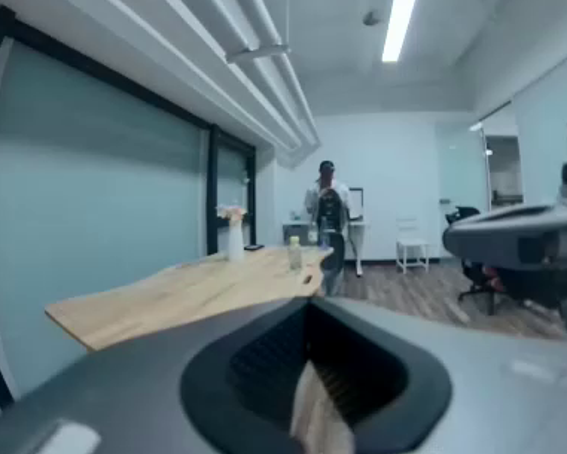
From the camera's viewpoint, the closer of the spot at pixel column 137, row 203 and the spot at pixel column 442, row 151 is the spot at pixel column 137, row 203.
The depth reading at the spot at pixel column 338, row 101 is 3.4 m.
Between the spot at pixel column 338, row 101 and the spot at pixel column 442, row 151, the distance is 2.0 m.
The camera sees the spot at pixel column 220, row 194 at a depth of 2.3 m.
